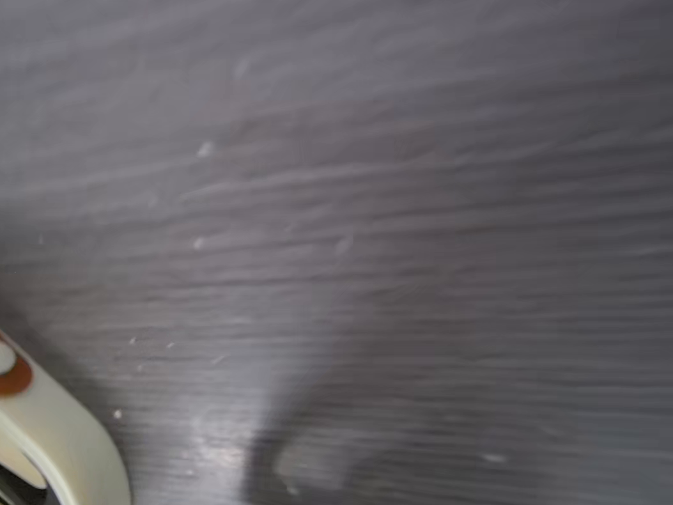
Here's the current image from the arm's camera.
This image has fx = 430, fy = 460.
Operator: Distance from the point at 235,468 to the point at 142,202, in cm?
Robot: roughly 6.6 cm
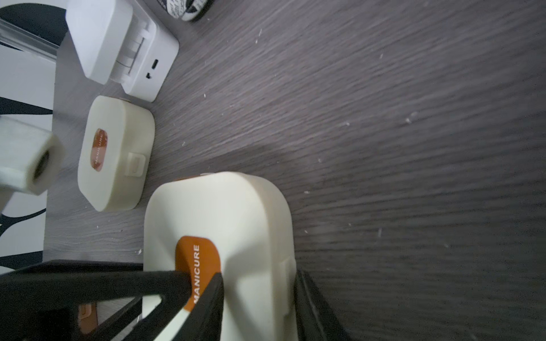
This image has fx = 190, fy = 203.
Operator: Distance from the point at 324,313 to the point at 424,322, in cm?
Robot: roughly 4.2 cm
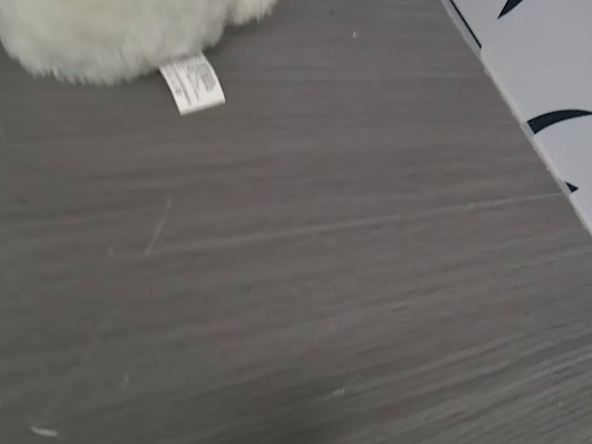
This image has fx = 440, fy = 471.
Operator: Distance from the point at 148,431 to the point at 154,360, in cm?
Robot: roughly 2.3 cm
